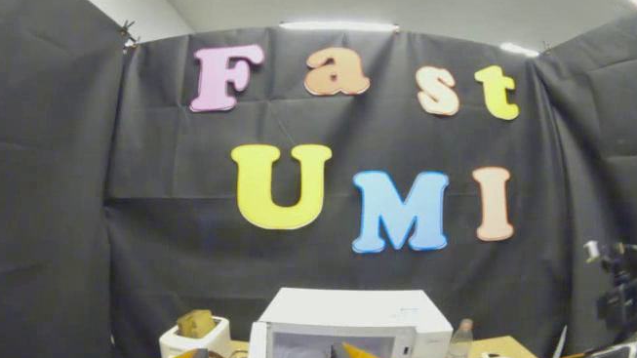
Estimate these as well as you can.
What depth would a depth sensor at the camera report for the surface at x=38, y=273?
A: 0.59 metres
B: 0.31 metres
A
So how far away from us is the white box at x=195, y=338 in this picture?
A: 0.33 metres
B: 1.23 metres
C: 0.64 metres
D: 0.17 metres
C
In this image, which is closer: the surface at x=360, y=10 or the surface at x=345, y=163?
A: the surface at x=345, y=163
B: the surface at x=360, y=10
A
